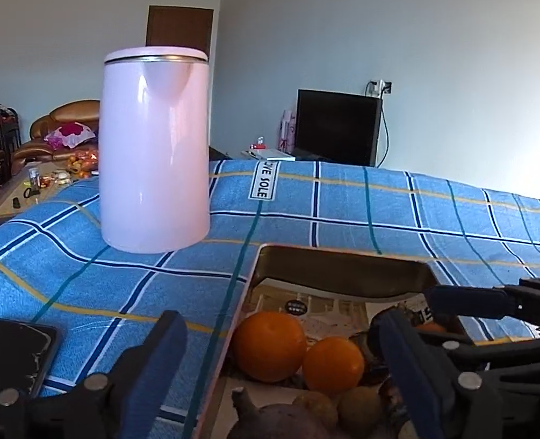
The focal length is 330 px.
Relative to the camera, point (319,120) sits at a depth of 2038 mm.
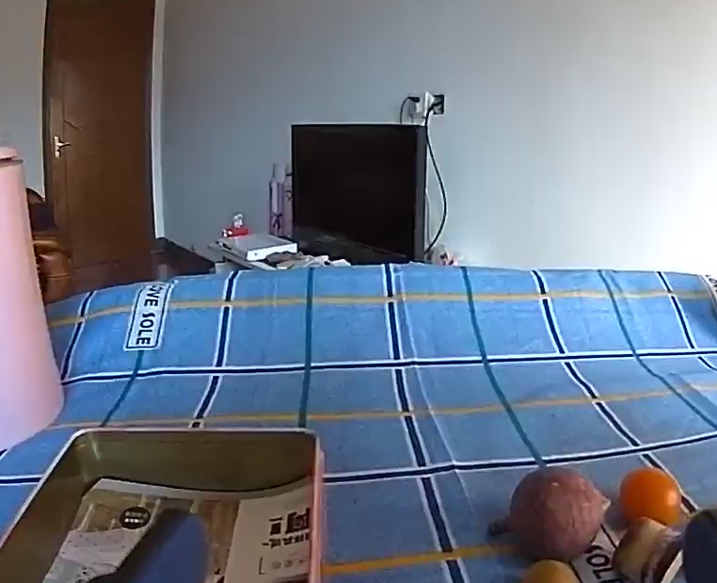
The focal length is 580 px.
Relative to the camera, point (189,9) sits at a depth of 3586 mm.
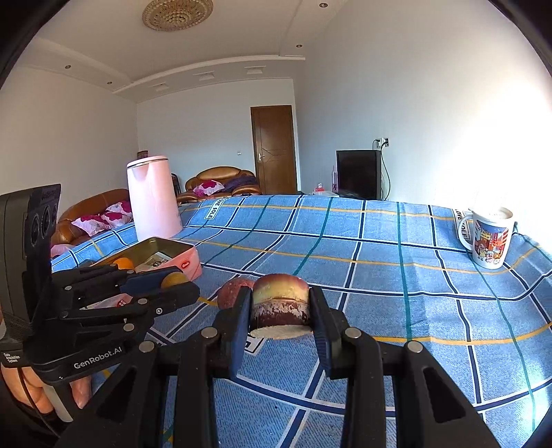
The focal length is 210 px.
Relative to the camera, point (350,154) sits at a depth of 1805 mm.
